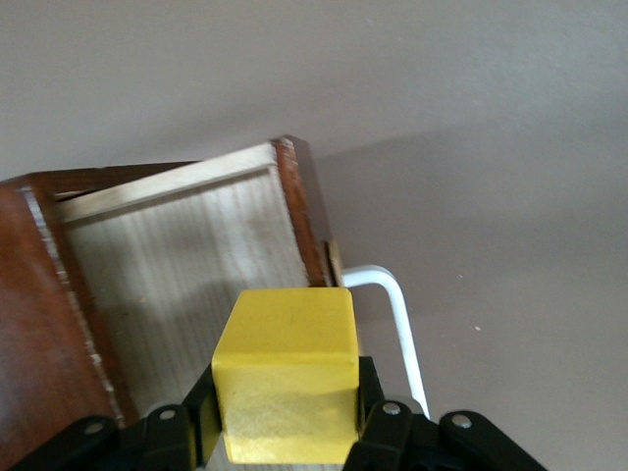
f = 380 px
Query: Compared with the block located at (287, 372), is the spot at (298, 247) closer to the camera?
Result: nope
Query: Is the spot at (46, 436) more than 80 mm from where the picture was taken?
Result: yep
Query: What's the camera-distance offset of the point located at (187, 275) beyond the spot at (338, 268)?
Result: 32 mm
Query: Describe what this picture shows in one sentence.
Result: A black gripper holds a yellow block over an open wooden drawer with a white handle, above a plain grey surface.
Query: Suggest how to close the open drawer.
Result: Push its front gently inward
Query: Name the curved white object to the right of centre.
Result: A drawer handle
